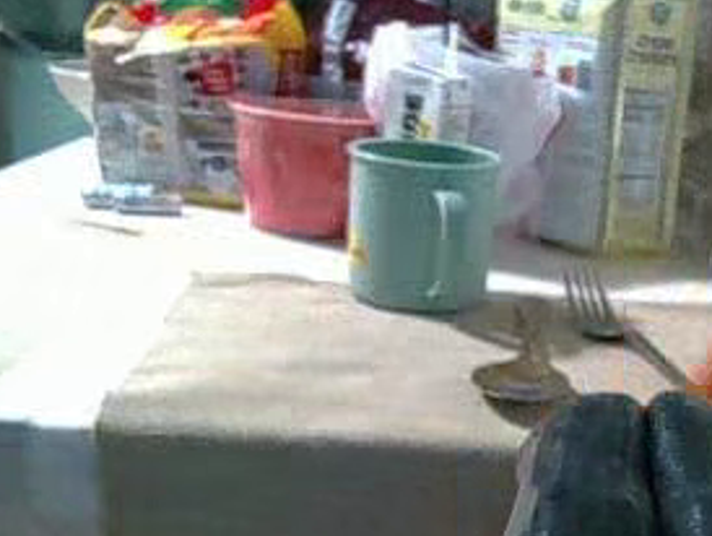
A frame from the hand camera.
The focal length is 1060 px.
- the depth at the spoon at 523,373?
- Around 462 mm.
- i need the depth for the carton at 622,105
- Around 707 mm.
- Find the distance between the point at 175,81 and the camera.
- Around 820 mm.
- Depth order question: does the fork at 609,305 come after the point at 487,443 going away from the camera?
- Yes.
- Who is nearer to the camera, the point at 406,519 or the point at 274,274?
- The point at 406,519.
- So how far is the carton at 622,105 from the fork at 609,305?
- Around 182 mm.
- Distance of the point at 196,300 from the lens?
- Around 566 mm.
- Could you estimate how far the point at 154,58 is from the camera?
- Around 822 mm.
